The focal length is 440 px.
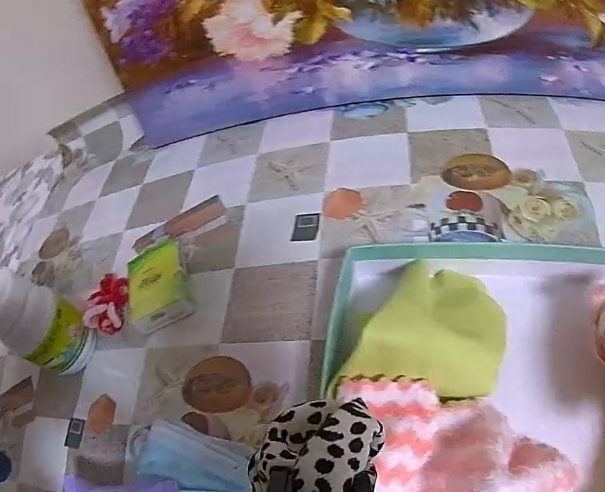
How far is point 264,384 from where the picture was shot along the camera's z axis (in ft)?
0.878

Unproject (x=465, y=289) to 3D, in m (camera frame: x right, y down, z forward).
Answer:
(0.096, 0.022, 0.247)

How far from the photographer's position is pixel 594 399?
0.196 metres

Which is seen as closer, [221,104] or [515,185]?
[515,185]

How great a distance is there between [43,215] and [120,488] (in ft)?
1.327

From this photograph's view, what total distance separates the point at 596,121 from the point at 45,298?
473mm

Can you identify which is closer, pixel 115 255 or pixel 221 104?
pixel 115 255

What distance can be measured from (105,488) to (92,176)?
1.270ft

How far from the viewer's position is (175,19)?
372 mm

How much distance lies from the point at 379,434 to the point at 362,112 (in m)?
0.330

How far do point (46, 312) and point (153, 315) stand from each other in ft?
0.281

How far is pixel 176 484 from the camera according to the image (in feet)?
0.732

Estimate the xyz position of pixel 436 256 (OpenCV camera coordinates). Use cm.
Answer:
(8.1, 0.4, 25.9)

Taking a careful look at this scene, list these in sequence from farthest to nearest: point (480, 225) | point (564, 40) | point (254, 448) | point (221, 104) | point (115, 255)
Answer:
point (221, 104) → point (115, 255) → point (564, 40) → point (480, 225) → point (254, 448)

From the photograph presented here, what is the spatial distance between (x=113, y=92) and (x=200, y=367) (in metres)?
0.438

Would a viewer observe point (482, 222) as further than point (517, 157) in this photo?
No

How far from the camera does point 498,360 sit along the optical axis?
20.5cm

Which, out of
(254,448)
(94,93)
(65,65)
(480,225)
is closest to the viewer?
(254,448)

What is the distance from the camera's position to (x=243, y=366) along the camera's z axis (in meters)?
0.280

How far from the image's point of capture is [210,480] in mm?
221

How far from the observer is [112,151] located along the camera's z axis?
514mm

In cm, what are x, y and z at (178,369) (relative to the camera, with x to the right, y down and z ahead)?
(-9.0, 8.5, 29.6)

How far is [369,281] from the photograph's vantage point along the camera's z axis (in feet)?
0.928
